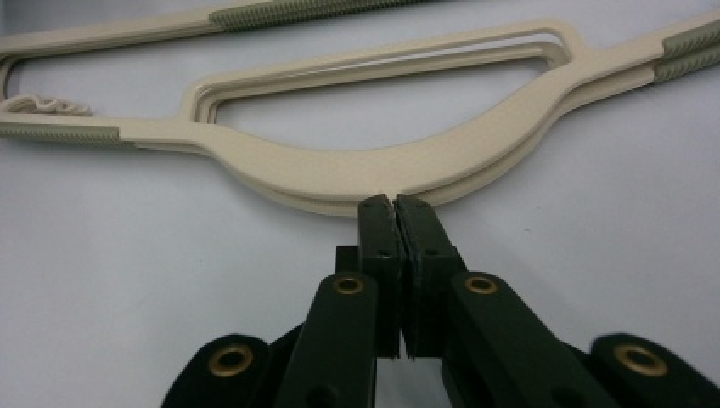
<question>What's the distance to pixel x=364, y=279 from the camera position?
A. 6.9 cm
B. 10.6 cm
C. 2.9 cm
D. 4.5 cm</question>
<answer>A</answer>
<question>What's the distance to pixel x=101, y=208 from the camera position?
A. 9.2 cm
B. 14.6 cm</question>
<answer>B</answer>
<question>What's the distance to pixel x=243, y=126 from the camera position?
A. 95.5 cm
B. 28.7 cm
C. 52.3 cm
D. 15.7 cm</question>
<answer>D</answer>
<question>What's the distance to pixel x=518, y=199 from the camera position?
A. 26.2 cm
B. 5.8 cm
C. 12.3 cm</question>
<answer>C</answer>
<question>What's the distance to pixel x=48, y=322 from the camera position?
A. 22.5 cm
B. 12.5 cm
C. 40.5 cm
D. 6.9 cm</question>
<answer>B</answer>
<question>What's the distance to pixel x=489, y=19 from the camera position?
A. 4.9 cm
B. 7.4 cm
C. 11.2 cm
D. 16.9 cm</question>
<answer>D</answer>
